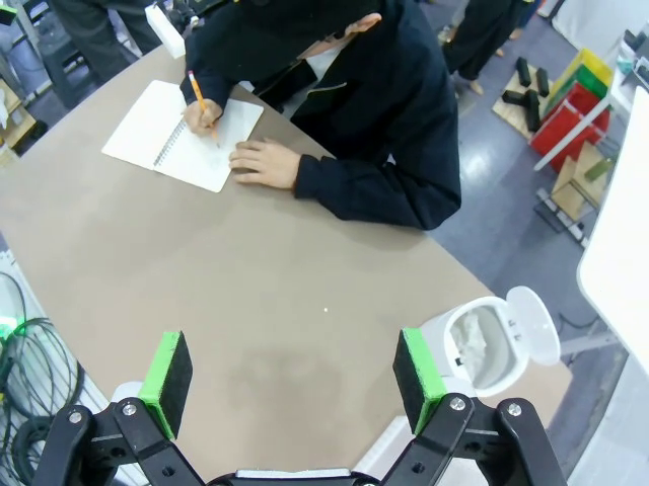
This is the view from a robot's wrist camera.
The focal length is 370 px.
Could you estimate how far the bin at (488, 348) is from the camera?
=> 51.8 cm
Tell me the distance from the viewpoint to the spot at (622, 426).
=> 121.6 cm
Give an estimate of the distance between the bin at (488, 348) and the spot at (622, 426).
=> 154.8 cm
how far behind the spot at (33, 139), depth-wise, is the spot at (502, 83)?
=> 55.4 cm
